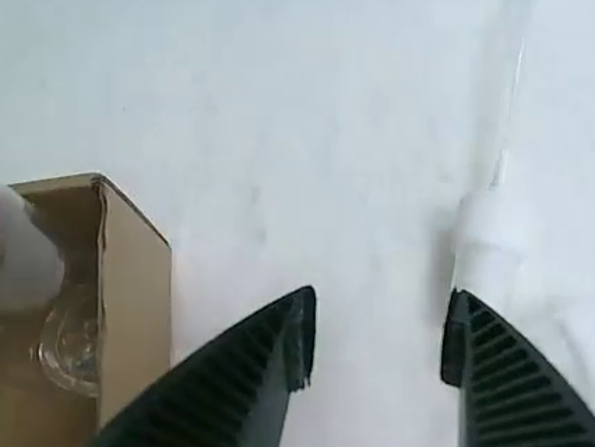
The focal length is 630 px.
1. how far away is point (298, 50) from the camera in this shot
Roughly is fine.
Somewhere near 26 cm.
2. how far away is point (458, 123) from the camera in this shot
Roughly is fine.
Somewhere near 22 cm.
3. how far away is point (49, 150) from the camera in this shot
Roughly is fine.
Somewhere near 26 cm.
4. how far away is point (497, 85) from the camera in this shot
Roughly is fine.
Somewhere near 23 cm.
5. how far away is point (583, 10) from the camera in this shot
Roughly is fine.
Somewhere near 24 cm.
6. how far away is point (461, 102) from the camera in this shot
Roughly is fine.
Somewhere near 23 cm.
